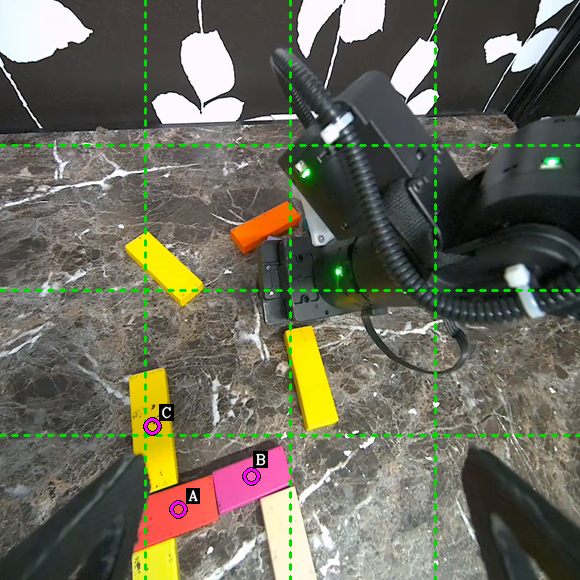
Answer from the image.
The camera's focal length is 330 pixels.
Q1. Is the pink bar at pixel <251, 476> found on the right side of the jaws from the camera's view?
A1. No

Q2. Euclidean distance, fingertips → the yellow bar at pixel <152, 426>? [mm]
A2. 223 millimeters

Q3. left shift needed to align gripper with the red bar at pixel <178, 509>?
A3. Yes

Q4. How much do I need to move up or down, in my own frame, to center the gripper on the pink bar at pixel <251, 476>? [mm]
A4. Down: 164 millimeters

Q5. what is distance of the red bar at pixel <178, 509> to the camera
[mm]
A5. 245 millimeters

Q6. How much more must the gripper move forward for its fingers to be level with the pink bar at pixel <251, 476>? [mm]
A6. 107 millimeters

